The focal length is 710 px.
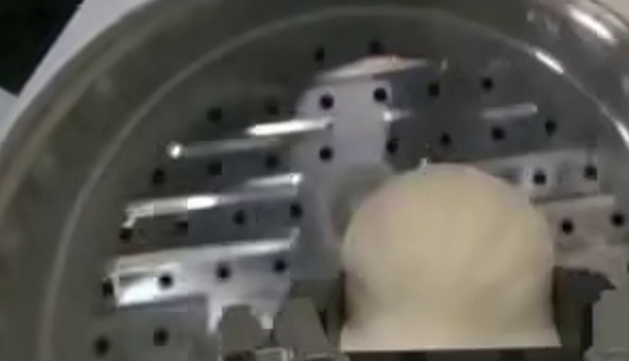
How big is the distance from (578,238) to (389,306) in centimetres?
11.4

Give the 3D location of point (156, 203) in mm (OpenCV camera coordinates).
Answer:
(-67, 10, 325)

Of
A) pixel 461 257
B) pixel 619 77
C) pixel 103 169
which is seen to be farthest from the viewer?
pixel 103 169

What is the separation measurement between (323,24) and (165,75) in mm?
69

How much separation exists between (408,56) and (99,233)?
0.153m

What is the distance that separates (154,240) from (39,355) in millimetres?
62

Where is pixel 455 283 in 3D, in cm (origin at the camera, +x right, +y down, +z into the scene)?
(4.5, 3.3, 22.4)

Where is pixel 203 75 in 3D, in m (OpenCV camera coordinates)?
(-0.046, -0.045, 0.310)

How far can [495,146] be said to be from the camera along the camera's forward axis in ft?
1.001

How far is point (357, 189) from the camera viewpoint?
1.038 ft

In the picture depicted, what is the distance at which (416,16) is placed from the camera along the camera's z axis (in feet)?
0.981

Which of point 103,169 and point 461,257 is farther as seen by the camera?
point 103,169

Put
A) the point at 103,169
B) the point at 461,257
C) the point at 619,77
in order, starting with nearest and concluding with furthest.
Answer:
the point at 461,257
the point at 619,77
the point at 103,169

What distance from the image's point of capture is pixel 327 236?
318mm

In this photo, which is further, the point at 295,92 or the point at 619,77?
the point at 295,92

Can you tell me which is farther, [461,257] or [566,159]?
[566,159]

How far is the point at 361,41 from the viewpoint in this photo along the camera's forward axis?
0.311 m

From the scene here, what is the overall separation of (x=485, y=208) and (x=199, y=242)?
5.61 inches

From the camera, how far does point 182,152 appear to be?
12.73 inches

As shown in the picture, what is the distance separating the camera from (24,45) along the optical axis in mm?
977

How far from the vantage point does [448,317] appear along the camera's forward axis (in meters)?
0.223

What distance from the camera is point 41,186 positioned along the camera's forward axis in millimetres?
284

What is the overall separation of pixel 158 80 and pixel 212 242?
0.074 meters
